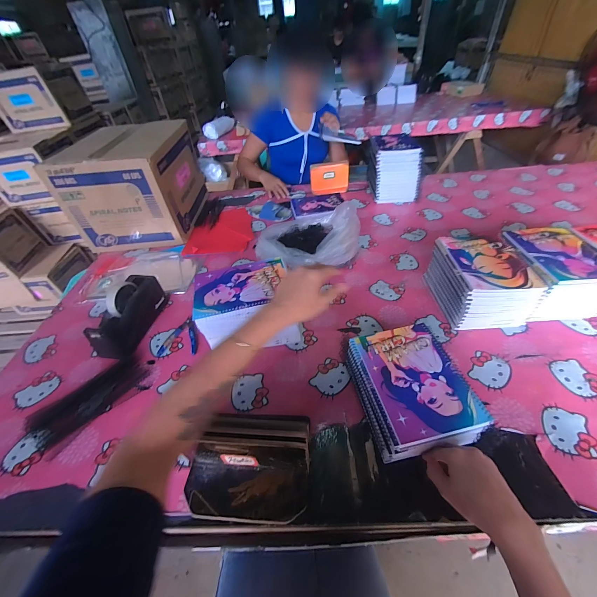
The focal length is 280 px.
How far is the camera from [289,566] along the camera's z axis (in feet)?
1.703

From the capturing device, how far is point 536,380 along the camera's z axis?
1.775 ft

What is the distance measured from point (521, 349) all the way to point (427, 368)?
276 millimetres

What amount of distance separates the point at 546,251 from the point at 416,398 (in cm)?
51.1

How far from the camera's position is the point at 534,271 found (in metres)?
0.591

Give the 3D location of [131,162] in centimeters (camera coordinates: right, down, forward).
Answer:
(-47.8, -39.0, 79.5)

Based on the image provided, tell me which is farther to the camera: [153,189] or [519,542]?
[153,189]

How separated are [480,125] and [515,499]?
8.450ft

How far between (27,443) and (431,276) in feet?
3.110

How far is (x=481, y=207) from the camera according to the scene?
1035 millimetres

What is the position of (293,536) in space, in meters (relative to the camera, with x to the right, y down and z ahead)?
(-0.008, 0.368, 0.429)

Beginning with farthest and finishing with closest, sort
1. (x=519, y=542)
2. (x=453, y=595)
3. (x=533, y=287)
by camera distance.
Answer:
(x=453, y=595) → (x=533, y=287) → (x=519, y=542)

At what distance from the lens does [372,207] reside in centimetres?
110.5

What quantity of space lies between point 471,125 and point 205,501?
2.718 metres

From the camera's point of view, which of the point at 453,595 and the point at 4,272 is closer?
the point at 453,595

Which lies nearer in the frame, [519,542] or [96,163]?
[519,542]

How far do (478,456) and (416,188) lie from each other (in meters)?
0.979

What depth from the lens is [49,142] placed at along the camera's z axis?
5.905ft

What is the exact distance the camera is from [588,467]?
436 millimetres

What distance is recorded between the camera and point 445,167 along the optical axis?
2439 millimetres

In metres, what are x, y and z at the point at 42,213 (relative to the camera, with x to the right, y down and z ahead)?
(-1.844, -0.610, 1.999)

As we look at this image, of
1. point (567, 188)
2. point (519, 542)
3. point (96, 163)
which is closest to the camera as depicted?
point (519, 542)

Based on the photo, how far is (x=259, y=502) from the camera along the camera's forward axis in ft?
1.402
